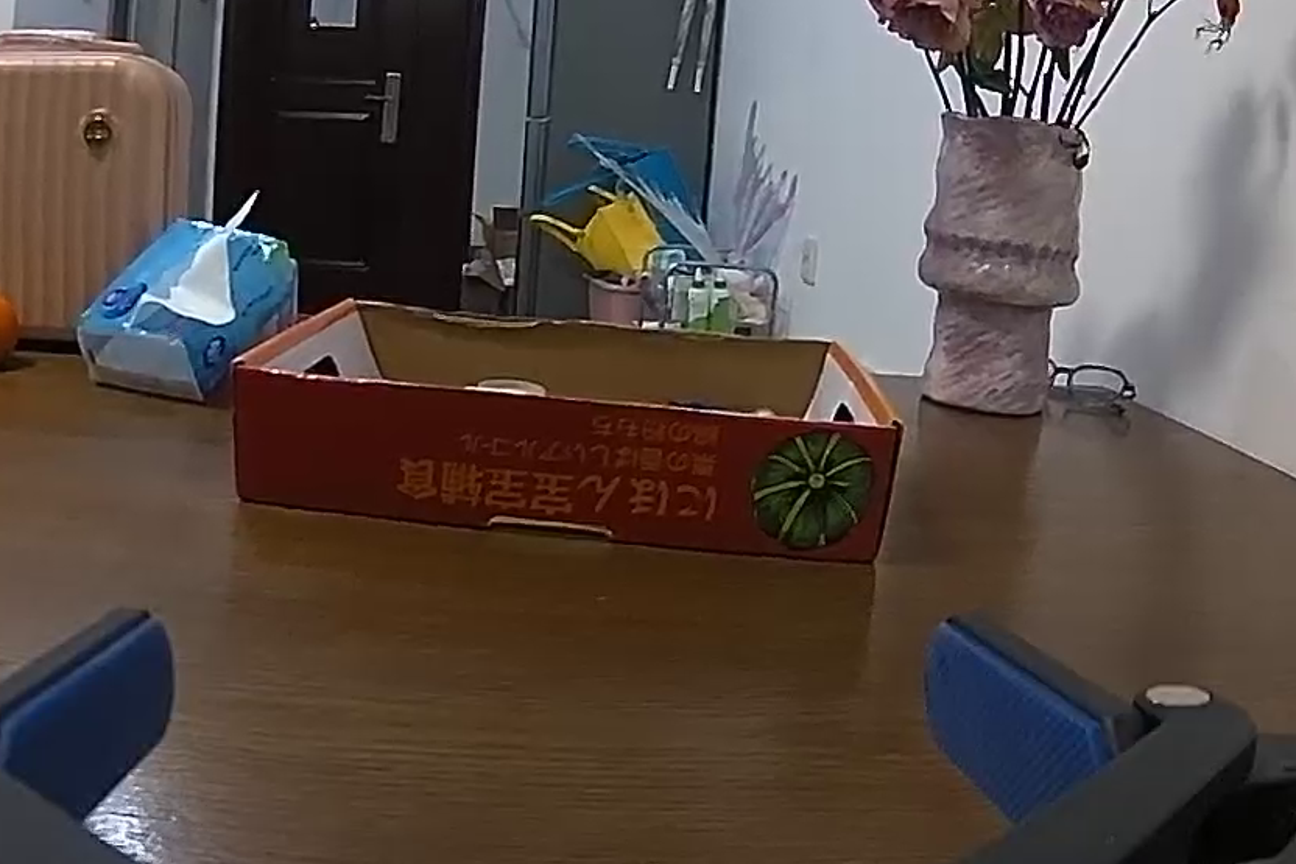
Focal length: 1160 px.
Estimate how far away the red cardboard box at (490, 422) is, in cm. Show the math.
Physical size ≈ 32.0 cm
Opposite edges: (234, 400), (895, 457)
Apparent size = √((895 − 234)² + (457 − 400)²) = 663 px
Depth = focal length × physical size / apparent size = 1160 × 32.0 / 663 = 56.0 cm
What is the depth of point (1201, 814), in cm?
7.1
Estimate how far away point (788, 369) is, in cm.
75.4
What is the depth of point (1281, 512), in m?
0.652
